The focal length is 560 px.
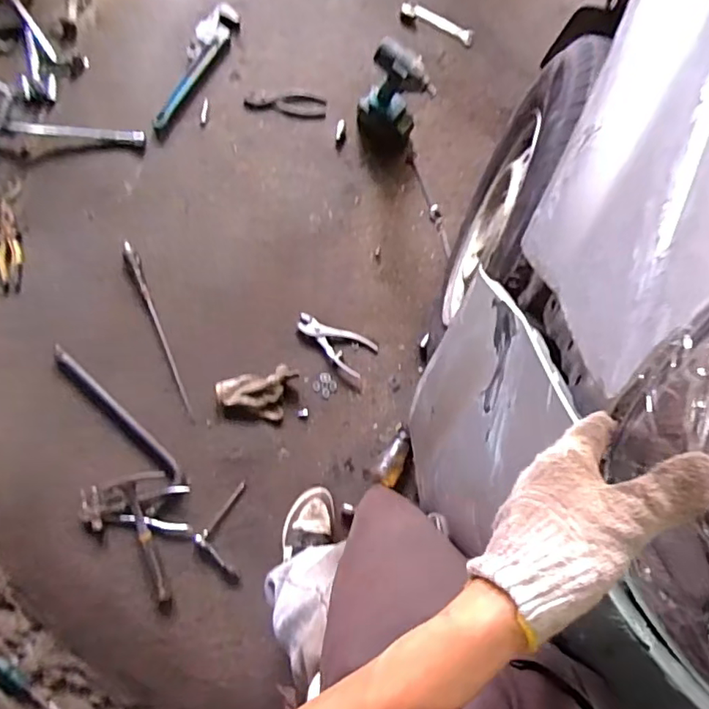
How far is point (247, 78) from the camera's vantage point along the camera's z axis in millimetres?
1456

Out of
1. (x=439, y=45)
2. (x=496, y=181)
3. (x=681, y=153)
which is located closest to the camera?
(x=681, y=153)

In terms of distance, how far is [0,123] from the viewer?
1371mm

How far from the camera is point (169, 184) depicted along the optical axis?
140.7 cm

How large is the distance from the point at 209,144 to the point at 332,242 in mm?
376

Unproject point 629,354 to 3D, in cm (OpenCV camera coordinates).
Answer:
(18.1, 0.1, 35.9)

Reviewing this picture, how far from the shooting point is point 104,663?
1293mm

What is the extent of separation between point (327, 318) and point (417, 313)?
0.237 meters

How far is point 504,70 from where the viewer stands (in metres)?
1.545

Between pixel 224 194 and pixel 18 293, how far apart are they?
536mm

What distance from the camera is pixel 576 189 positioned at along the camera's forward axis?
0.524 metres

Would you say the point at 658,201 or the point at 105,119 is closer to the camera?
the point at 658,201

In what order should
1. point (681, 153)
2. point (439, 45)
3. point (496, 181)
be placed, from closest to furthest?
1. point (681, 153)
2. point (496, 181)
3. point (439, 45)

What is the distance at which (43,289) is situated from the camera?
1.366 meters

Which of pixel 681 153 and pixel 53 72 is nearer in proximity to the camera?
pixel 681 153

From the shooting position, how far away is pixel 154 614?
1270 millimetres

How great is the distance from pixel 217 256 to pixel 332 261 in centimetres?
28.0

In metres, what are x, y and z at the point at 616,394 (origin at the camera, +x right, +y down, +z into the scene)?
(0.172, 0.027, 0.358)

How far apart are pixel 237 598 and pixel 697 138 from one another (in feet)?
4.158

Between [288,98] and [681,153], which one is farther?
[288,98]

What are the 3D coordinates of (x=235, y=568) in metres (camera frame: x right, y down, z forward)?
(-0.277, 0.502, 1.283)

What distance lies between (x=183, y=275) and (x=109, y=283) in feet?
0.544

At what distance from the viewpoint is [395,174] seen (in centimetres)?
145.9
